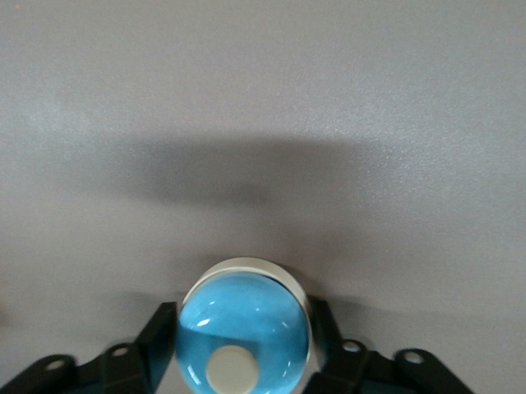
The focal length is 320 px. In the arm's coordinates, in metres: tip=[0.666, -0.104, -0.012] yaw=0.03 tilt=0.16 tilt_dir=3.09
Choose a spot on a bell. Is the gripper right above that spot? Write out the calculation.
Bell: at (247, 304)
Going straight down, the gripper lands at: (244, 313)
Error right in the picture: about 0.010 m
Error up in the picture: about 0.022 m
Picture right, in the arm's axes = (cos(yaw), sin(yaw)) = (cos(0.03), sin(0.03)) = (1.000, 0.030)
Picture up, in the arm's axes = (-sin(yaw), cos(yaw)) = (-0.030, 1.000)
Move = error right * picture right + error up * picture up = 0.010 * (1.000, 0.030) + 0.022 * (-0.030, 1.000) = (0.009, 0.022) m
New position = tip + move = (0.666, -0.104) + (0.009, 0.022) = (0.675, -0.082) m
Length of the move = sqrt(0.009^2 + 0.022^2) = 0.024 m
Lined up (within 0.02 m)? 0.024 >= 0.02, so no
